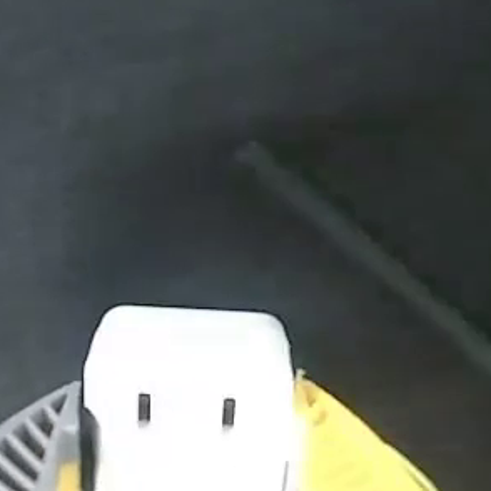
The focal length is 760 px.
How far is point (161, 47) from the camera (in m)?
0.113
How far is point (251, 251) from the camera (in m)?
0.121
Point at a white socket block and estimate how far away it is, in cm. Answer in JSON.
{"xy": [189, 388], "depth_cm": 10.7}
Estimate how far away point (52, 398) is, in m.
0.113
